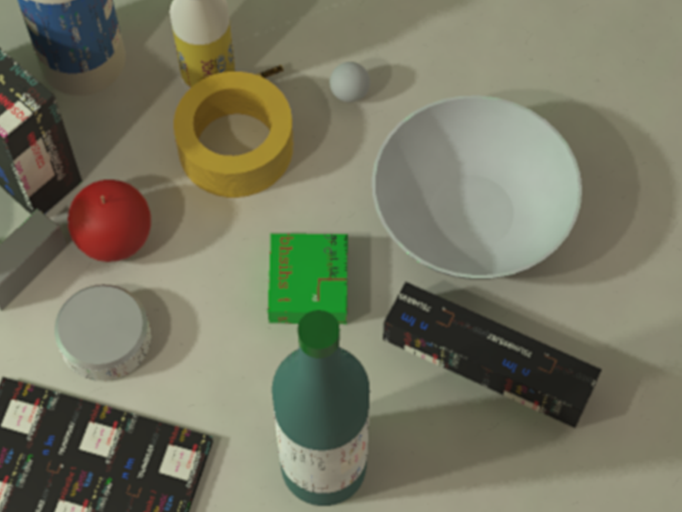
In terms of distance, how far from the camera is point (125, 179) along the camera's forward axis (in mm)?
1430

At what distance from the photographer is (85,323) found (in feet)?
4.345

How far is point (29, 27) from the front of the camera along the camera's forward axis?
139.5cm

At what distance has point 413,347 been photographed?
1.335 m

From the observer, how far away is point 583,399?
4.212ft

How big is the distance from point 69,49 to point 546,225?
483mm

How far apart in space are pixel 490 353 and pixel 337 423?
23.6 cm

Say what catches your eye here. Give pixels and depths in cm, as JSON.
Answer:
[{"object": "box", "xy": [307, 276], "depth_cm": 135.3}, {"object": "bottle", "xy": [321, 415], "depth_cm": 110.4}, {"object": "bowl", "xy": [476, 187], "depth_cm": 142.1}]

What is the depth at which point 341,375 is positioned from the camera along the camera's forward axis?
1090 mm

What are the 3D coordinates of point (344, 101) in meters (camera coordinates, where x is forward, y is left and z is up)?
(1.453, -0.003, 0.153)

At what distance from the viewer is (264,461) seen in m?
1.303

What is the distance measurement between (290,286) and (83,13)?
0.318 meters

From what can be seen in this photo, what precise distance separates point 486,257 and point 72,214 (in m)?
0.388

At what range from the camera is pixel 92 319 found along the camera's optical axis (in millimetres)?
1326

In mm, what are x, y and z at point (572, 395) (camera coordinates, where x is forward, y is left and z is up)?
(1286, -200, -121)
